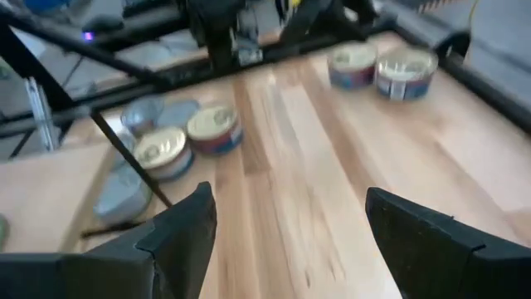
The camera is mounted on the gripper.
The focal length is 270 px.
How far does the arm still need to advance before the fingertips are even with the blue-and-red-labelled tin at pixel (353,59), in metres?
0.386 m in the pointing direction.
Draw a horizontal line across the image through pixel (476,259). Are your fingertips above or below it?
The fingertips appear above pixel (476,259) in the image.
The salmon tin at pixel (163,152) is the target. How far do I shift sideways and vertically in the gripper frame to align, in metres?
The sideways and vertical offset from the gripper's axis to the salmon tin at pixel (163,152) is 0.166 m to the left and 0.083 m down.
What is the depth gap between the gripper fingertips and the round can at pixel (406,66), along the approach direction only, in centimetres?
It's 33.4 cm.
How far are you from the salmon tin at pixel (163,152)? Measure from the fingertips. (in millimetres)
My estimate: 325 mm.
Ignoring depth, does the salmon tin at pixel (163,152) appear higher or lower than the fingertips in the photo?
The salmon tin at pixel (163,152) is higher in the photo.
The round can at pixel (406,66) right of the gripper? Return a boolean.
True
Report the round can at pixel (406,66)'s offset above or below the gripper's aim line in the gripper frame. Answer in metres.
For the arm to point straight at the round can at pixel (406,66), its up/down shift in the end effector's frame is 0.033 m up.
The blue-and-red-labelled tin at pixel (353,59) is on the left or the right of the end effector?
Right, as far as I can tell.
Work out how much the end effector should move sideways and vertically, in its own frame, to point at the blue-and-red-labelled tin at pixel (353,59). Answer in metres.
Go 0.130 m to the right and 0.041 m up.
